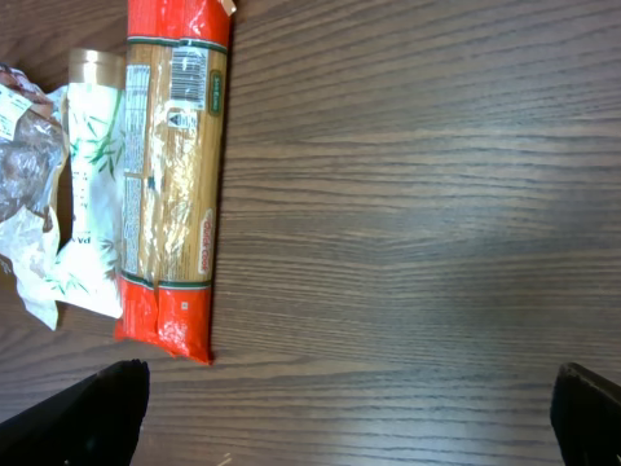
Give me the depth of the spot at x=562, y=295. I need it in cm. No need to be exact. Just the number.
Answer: 25
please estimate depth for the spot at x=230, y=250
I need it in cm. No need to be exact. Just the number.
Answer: 35
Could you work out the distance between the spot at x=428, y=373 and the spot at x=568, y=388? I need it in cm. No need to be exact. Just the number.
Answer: 21
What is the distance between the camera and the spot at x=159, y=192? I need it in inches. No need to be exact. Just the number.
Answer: 13
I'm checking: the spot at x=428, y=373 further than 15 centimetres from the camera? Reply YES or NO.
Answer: YES.
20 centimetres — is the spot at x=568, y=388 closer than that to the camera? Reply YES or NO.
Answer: YES.
